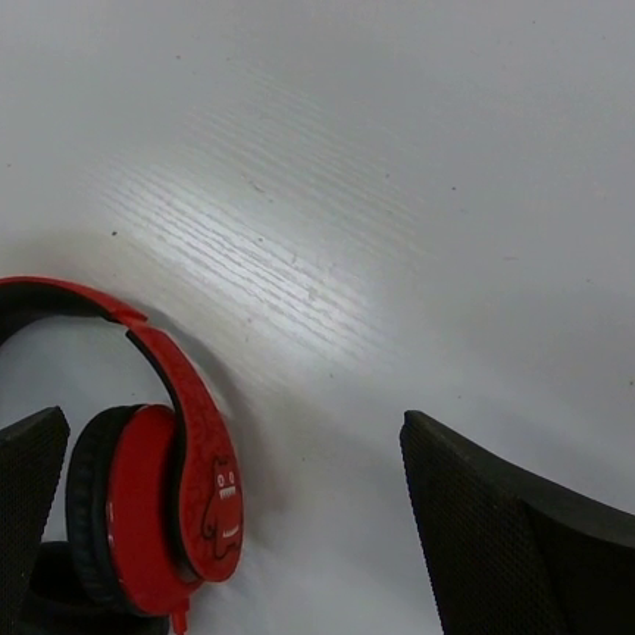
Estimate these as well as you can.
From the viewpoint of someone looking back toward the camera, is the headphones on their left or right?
Right.
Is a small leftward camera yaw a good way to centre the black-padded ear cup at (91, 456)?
Yes.
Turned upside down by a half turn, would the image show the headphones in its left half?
No.
